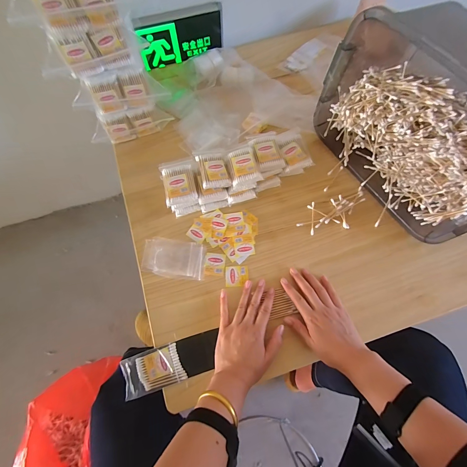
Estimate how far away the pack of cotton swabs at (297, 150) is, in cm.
55.1
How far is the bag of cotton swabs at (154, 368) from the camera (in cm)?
45.6
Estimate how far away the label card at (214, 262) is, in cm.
52.0
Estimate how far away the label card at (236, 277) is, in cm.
51.1
